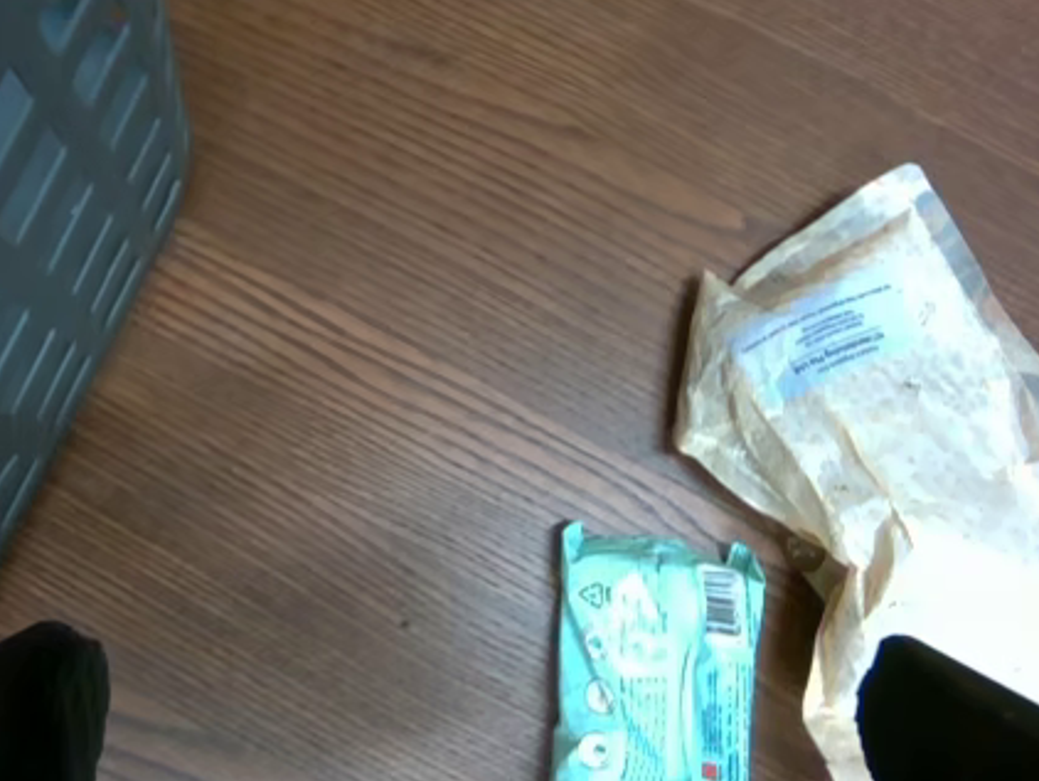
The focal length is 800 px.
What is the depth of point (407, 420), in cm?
32.0
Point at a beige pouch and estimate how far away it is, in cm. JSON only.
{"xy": [877, 415], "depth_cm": 29.0}
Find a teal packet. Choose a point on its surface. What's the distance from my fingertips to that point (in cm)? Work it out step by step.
Where the fingertips would meet: at (466, 672), depth ≈ 9.5 cm
Teal packet: at (658, 624), depth ≈ 29.3 cm
Forward = object depth - fingertip depth = 29.3 - 9.5 = 19.8 cm
Right of the fingertips ≈ 6.9 cm
Down from the fingertips ≈ 5.2 cm
Distance = √(forward² + right² + down²) = √(19.8² + 6.9² + 5.2²) = 21.6 cm
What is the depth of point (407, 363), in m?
0.32
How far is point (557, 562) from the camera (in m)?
0.32
